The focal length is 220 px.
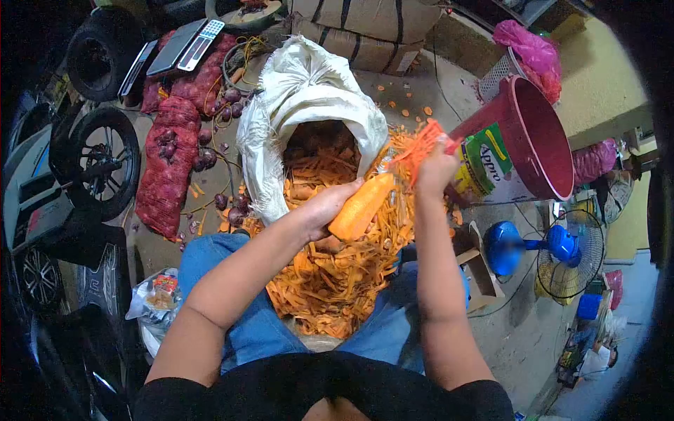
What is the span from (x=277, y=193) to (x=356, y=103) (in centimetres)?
33.0

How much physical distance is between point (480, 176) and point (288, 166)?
0.68 m

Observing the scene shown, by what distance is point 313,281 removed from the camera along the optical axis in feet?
1.95

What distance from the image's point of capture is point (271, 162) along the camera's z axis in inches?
23.89

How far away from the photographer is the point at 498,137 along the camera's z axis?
1.591ft

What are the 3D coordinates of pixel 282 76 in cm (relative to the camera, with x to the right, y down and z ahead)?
(-14.7, -39.0, 50.7)

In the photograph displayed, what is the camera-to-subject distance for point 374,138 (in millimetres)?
523

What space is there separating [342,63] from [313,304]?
0.71 metres

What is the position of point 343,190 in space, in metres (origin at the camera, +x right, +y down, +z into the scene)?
(0.012, -0.032, 0.280)

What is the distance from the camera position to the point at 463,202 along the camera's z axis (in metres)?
0.91

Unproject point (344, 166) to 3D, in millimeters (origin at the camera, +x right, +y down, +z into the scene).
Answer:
(32, -159, 690)

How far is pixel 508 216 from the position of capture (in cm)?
90.8

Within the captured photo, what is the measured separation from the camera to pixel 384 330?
365 mm

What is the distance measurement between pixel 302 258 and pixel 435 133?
1.545ft

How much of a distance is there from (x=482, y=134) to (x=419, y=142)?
44.8 centimetres

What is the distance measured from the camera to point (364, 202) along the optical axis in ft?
0.92

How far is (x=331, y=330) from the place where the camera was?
765 millimetres
